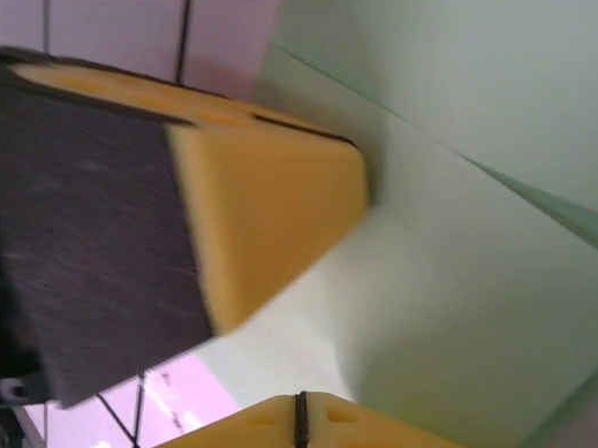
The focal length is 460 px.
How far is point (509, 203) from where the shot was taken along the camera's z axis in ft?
0.259

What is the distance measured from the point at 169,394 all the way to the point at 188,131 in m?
0.133

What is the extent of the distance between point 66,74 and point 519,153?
78 millimetres

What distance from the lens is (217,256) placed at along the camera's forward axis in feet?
0.229

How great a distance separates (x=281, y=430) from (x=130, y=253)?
3.7 cm

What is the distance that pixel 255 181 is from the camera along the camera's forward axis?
0.235 feet

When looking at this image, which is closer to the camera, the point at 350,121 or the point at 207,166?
the point at 207,166

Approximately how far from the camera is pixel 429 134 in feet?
0.286

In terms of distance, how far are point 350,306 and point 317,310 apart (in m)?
0.010

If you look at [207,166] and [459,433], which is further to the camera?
[459,433]

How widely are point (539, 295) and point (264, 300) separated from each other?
4.7cm

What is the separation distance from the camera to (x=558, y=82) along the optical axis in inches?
2.84

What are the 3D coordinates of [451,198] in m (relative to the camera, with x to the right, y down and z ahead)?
(0.028, -0.005, 0.086)

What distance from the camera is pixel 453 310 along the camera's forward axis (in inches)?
3.46

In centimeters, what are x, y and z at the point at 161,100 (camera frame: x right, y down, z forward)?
(-2.4, -2.1, 7.9)

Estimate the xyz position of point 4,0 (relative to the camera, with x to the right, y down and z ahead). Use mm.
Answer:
(-143, -108, 222)

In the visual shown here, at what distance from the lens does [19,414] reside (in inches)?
12.68

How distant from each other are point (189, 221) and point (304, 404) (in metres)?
0.039

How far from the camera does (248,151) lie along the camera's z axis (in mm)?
70

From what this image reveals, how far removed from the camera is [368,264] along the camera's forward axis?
10.0cm
